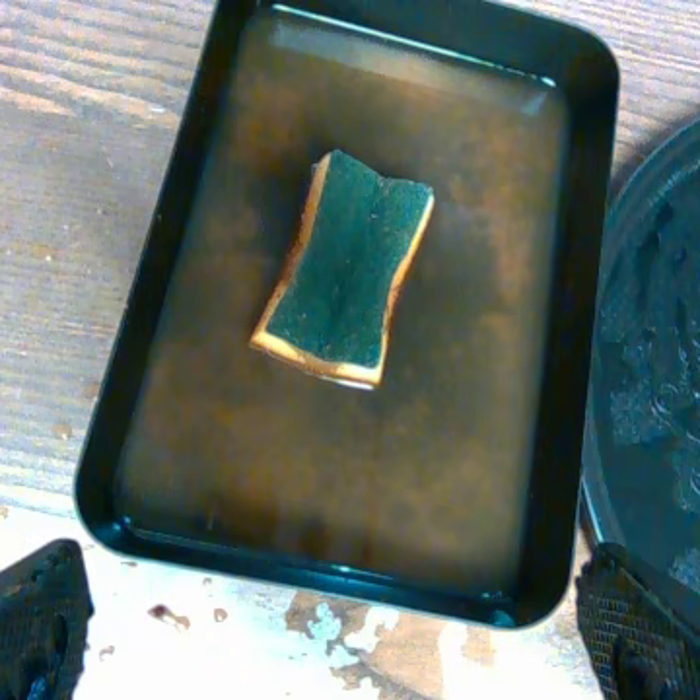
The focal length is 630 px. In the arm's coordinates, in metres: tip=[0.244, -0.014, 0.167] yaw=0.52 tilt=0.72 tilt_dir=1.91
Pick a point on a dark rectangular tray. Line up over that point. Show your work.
Dark rectangular tray: at (389, 494)
Where the gripper would land: (266, 533)
Gap right in the picture: about 0.052 m
Gap up in the picture: about 0.017 m
Picture right, in the arm's axes = (cos(yaw), sin(yaw)) = (cos(0.52), sin(0.52)) = (0.868, 0.497)
Picture up, in the arm's axes = (-sin(yaw), cos(yaw)) = (-0.497, 0.868)
Move = gap right * picture right + gap up * picture up = 0.052 * (0.868, 0.497) + 0.017 * (-0.497, 0.868) = (0.037, 0.041) m
Goal = tip + move = (0.244, -0.014) + (0.037, 0.041) = (0.281, 0.027) m
Length of the move = sqrt(0.037^2 + 0.041^2) = 0.055 m
Lined up before the move (within 0.02 m)? 0.055 >= 0.02, so no
